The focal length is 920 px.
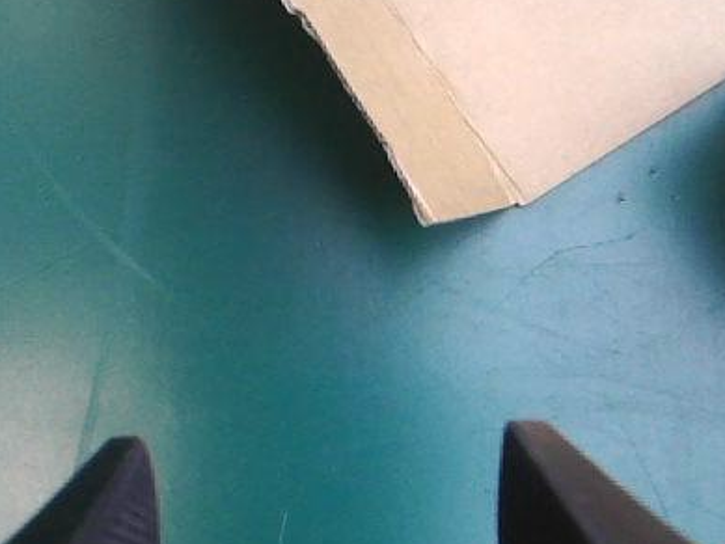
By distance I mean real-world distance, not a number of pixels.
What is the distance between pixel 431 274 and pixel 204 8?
122 millimetres

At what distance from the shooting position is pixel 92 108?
12.46 inches

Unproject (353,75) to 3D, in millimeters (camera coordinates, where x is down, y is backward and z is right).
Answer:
(-48, -222, -2)

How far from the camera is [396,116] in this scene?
237 mm

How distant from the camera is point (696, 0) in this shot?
31.4 cm

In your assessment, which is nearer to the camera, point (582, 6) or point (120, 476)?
point (120, 476)

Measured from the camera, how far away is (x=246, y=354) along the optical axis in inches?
12.05

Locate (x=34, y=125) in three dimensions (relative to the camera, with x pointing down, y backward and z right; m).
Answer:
(-0.051, -0.316, -0.114)

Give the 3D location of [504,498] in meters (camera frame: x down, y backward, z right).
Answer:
(0.028, -0.116, 0.017)

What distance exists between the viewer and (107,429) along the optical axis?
0.30 m

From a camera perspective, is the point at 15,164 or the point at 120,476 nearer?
the point at 120,476

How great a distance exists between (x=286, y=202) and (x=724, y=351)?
149mm

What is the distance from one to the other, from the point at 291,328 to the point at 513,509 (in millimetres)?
199

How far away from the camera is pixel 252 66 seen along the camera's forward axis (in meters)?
0.32

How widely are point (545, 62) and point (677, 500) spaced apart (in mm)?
148

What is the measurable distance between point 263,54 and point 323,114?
0.098 ft

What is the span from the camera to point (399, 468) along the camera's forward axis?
0.30 metres

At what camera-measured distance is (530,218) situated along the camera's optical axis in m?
0.31

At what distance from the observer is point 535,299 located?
12.03 inches

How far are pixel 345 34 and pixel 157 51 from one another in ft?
0.34

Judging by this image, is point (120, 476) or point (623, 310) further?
point (623, 310)
